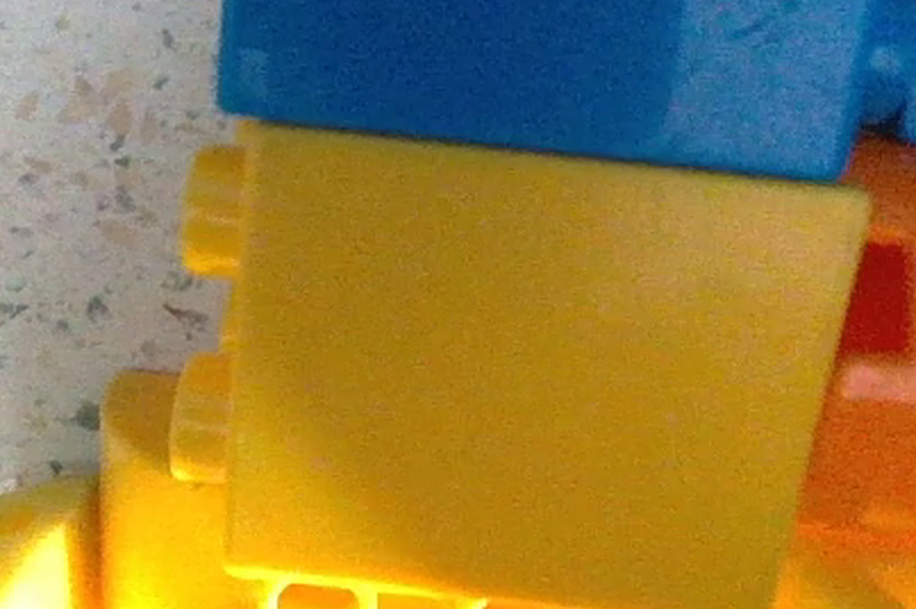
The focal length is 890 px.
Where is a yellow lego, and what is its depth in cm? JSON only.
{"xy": [523, 378], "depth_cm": 5.6}
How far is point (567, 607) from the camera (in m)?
0.060
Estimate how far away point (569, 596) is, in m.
0.060
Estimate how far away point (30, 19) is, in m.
0.084
